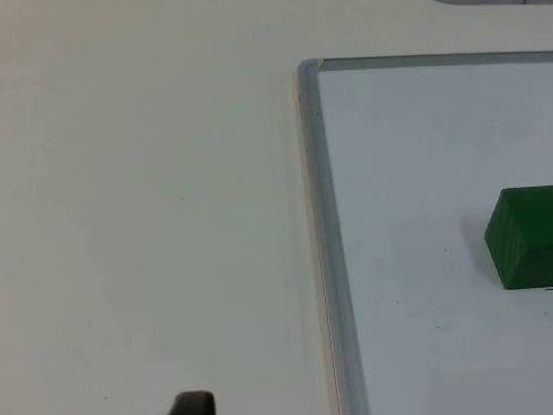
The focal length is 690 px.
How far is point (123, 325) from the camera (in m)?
0.45
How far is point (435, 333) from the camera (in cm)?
44.3
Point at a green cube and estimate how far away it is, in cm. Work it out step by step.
Position in the image: (538, 236)
Edges: (533, 187), (540, 287)
Apparent size = sqrt((540 - 533)**2 + (287 - 187)**2) = 100 px
Real size ~ 6.5 cm
Depth = focal length * real size / apparent size = 690 * 6.5 / 100 = 44.9 cm
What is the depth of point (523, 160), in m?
0.55
